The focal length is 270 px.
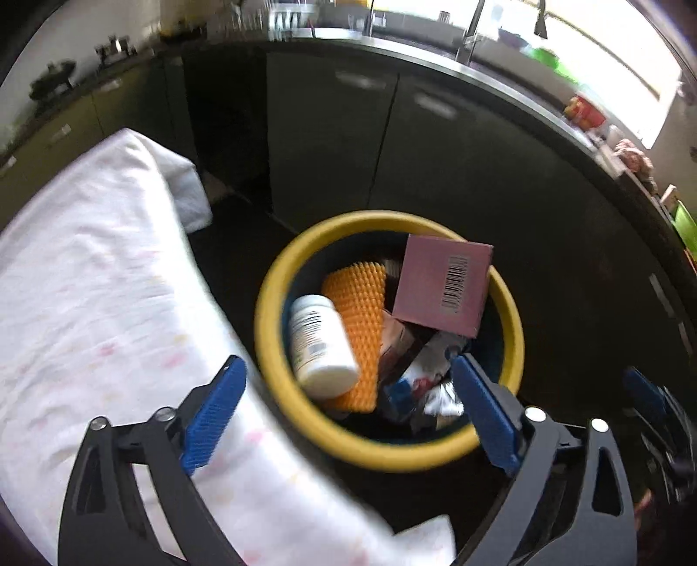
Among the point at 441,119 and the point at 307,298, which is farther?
the point at 441,119

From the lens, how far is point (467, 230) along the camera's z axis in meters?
0.542

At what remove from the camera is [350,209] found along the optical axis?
2.431ft

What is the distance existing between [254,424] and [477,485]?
2.983 ft

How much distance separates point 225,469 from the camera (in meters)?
0.101

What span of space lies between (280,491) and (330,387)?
10.0cm

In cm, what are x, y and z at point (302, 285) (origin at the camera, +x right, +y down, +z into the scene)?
(-4.0, -0.1, 24.4)

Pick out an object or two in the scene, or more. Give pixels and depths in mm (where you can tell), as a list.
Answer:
- pink-purple box [439,282]: 220 mm
- white cloth [100,304]
- orange bumpy net sleeve [361,318]
- white pill bottle [320,344]: 195 mm

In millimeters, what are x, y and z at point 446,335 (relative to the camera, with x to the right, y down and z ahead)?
(103, 49, 257)

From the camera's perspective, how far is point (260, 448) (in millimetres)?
110

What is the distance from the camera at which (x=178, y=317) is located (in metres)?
0.138

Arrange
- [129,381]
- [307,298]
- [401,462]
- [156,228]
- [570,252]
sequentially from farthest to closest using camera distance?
[570,252] > [307,298] > [156,228] > [401,462] > [129,381]

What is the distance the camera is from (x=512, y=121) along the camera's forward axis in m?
0.323

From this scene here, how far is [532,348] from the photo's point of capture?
24.06 inches

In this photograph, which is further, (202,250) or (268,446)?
(202,250)

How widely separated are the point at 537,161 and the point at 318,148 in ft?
1.753

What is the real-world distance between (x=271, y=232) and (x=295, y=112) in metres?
0.535

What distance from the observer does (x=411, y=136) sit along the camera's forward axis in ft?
1.552
